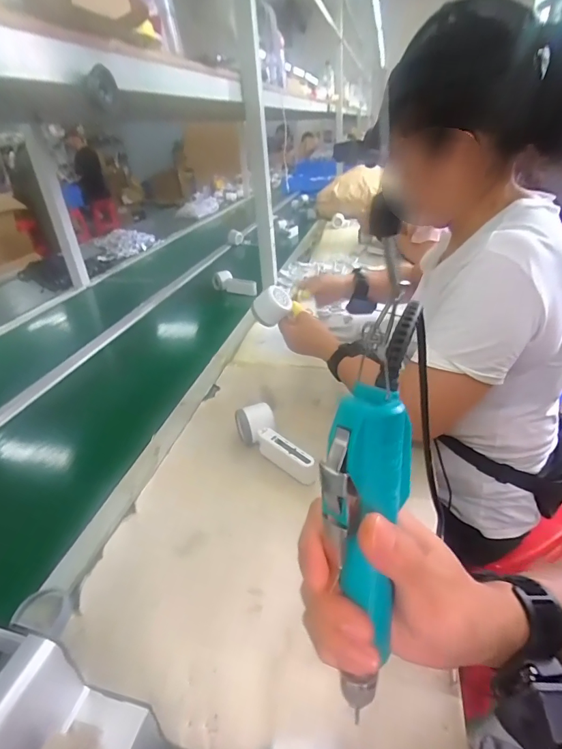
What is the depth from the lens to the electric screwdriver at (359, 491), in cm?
21.5
